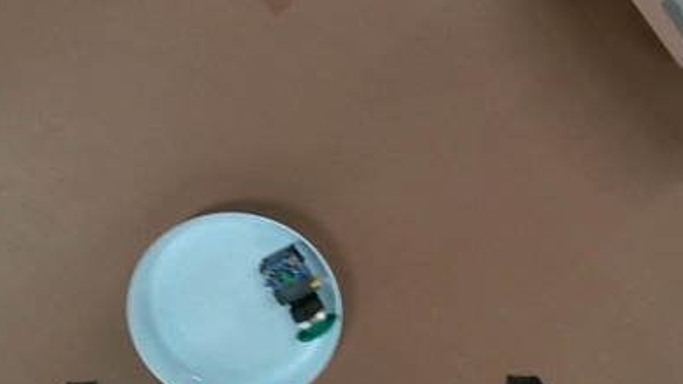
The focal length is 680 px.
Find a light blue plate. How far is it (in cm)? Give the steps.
Position in the image: (213, 335)
Opposite edges: (127, 311), (342, 311)
Apparent size = 342 - 127 = 215 px
Real size ≈ 18.7 cm
Distance from the camera = focal length · real size / apparent size = 680 · 18.7 / 215 = 59.1 cm
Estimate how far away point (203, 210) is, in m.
0.592
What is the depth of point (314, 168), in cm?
58.7
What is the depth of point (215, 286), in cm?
60.3
